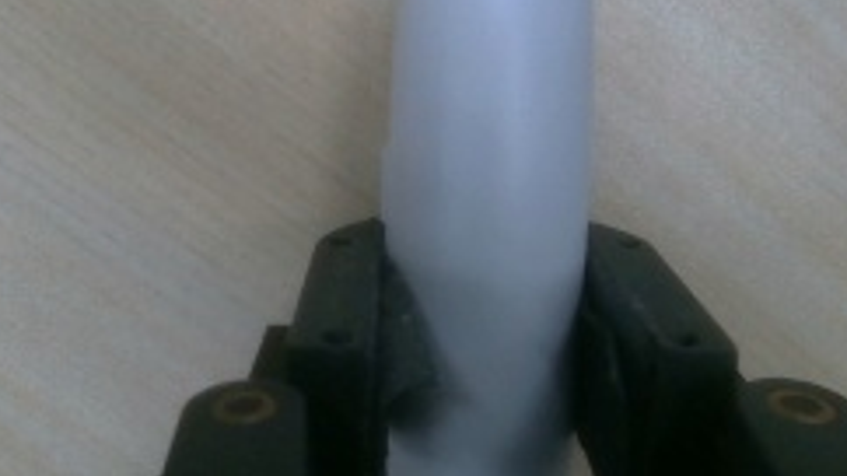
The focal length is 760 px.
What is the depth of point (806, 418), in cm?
6.7
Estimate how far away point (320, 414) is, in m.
0.073
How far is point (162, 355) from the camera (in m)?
0.117
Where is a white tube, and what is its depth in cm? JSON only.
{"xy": [484, 187], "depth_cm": 8.4}
